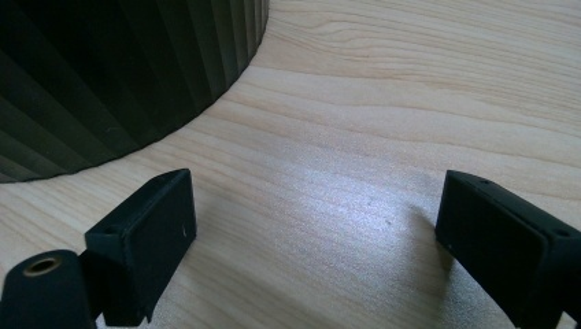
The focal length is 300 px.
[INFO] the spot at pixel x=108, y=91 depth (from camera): 0.09 meters
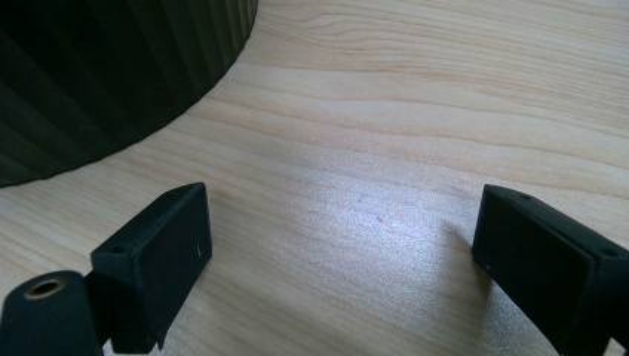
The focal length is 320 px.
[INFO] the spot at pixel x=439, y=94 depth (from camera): 0.13 meters
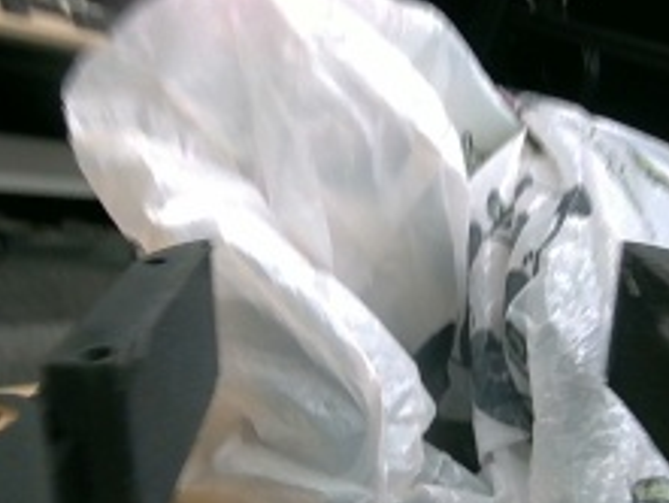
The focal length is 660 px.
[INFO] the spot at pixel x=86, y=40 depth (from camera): 1.36 meters
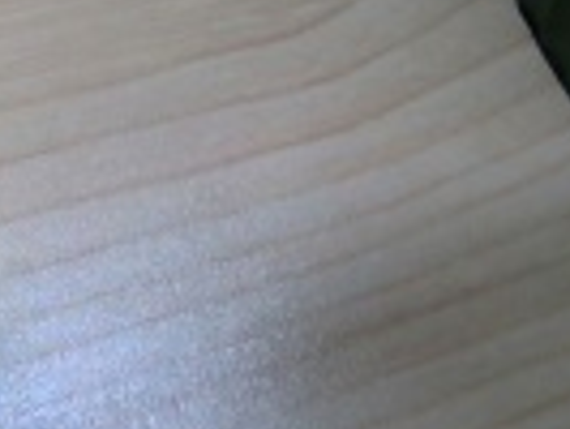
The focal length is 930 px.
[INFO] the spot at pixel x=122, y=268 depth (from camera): 0.11 meters
